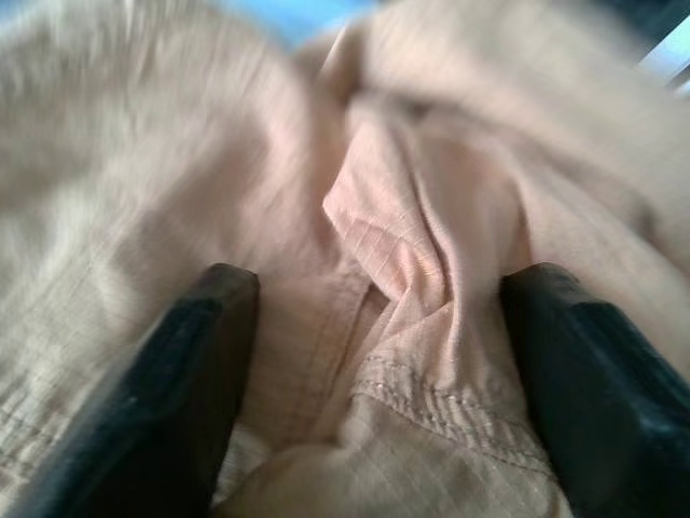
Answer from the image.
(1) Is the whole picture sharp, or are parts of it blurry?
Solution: Parts are blurry, especially towards the edges.
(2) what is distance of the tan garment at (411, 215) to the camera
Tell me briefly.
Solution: Depth: 9.0 cm.
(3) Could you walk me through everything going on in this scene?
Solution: A crumpled tan piece of clothing or cloth with stitched seams fills most of the view, bunched into folds around the middle. Two dark gripper fingers reach in from the lower left and lower right, on either side of the folds. Behind the cloth there are small blurry patches of blue at the top and something dark and pale at the top right.
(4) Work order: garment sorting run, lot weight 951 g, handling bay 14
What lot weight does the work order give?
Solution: The work order gives a lot weight of 951 g.
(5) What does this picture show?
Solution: It shows a close-up of wrinkled tan fabric with stitched seams between two dark gripper fingers.
